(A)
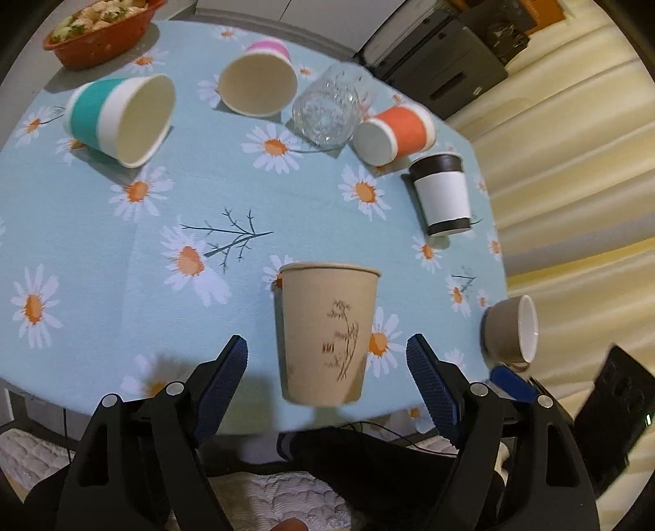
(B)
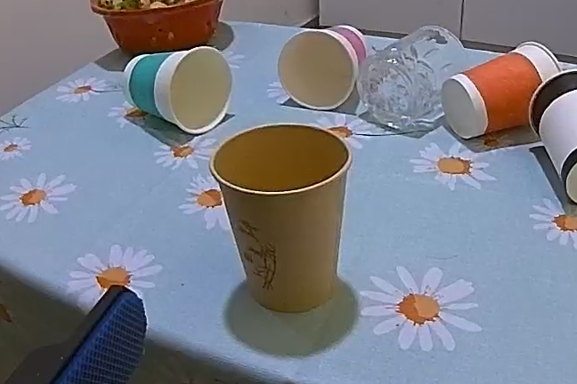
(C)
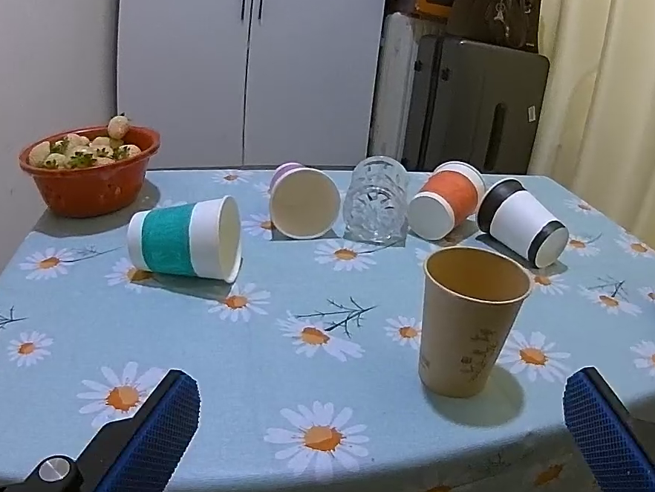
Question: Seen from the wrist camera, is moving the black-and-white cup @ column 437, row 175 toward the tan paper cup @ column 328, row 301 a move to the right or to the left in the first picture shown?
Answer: Left

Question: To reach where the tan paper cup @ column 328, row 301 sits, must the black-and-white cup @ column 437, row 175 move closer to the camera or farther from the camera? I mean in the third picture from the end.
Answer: Closer

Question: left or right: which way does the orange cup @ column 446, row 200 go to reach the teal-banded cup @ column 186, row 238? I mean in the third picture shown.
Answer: Left

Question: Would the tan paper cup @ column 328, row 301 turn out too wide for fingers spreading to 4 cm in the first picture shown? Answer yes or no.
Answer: Yes

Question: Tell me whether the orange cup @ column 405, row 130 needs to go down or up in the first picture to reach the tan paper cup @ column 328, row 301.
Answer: Down

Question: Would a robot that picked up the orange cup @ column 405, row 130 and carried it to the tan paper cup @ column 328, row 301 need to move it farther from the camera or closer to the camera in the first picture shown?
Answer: Closer

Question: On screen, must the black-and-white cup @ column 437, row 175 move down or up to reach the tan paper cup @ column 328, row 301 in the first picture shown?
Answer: Down

